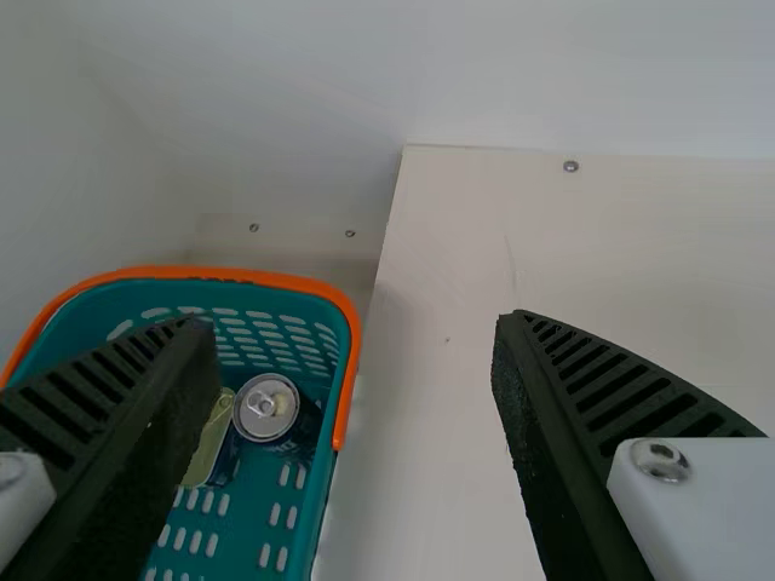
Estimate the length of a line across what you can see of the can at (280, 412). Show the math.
True span ≈ 5.1 cm
Edges: (264, 447), (294, 385)
Apparent span = sqrt((294 - 264)^2 + (447 - 385)^2) = 69 px
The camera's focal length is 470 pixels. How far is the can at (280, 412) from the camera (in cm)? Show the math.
Depth = focal length * true span / apparent span = 470 * 5.1 / 69 = 34.7 cm
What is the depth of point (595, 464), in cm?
7.3
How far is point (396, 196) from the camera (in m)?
0.473
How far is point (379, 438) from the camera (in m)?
0.362
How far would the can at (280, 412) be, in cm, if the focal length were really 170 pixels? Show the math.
Depth = focal length * true span / apparent span = 170 * 5.1 / 69 = 12.6 cm
